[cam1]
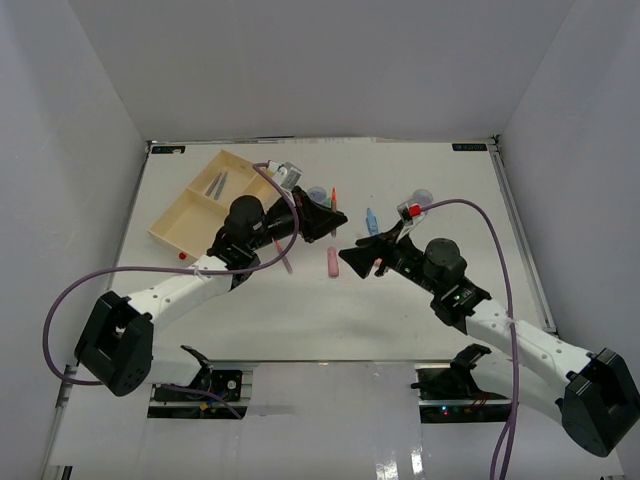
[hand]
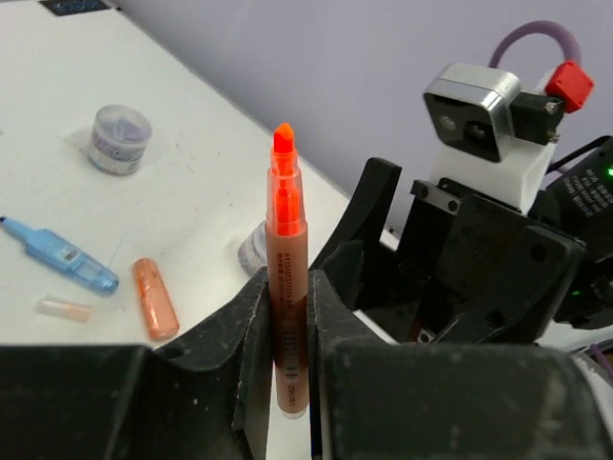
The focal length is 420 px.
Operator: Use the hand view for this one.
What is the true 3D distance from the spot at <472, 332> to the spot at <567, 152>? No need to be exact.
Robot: 548 millimeters
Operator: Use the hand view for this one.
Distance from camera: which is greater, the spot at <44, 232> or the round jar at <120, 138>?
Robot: The round jar at <120, 138>
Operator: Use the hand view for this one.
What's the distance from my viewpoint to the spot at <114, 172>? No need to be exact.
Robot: 464 millimeters
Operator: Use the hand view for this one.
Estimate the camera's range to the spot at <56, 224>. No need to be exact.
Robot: 398 millimeters
